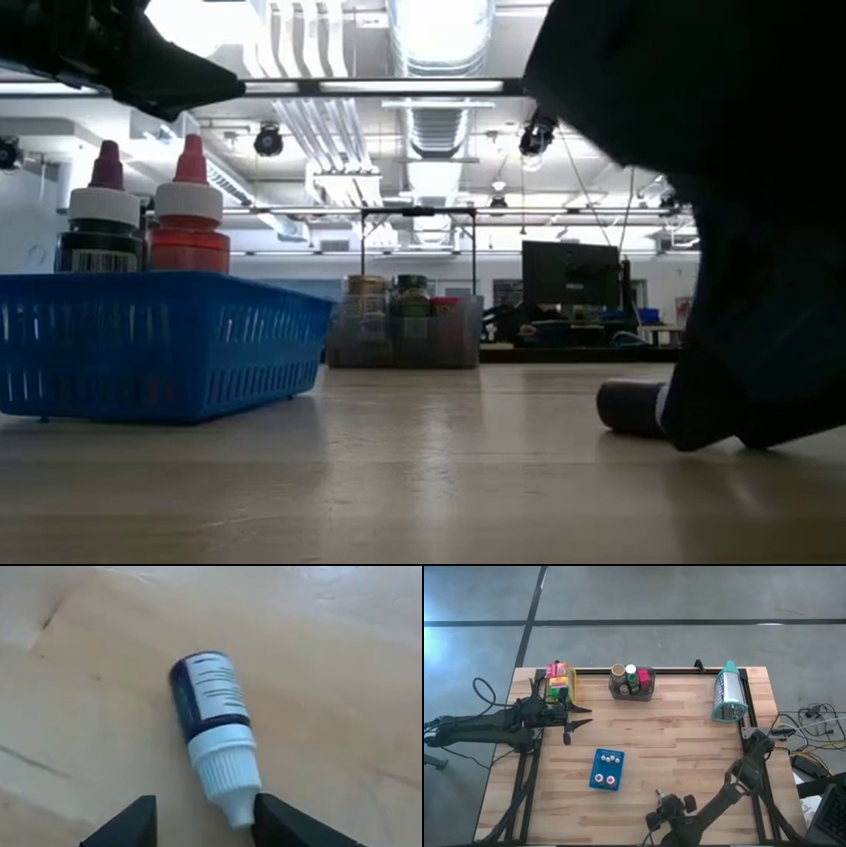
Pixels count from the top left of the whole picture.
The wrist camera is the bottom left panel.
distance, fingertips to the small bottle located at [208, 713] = 28 millimeters
